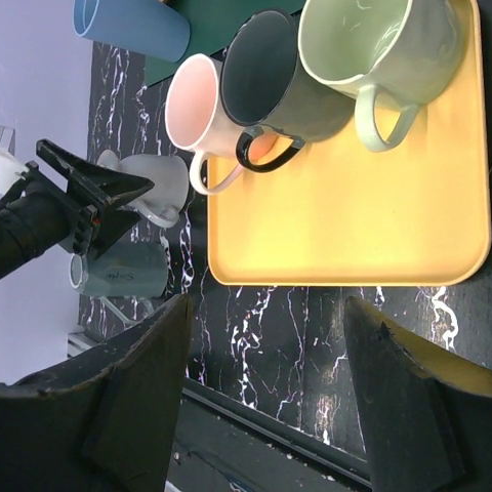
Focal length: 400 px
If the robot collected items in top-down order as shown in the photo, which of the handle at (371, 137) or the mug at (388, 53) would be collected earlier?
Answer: The mug.
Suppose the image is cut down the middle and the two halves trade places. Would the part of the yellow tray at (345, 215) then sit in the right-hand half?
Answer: No.
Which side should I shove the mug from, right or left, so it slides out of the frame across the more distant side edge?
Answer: Right.
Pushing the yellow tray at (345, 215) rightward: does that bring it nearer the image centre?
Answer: No.
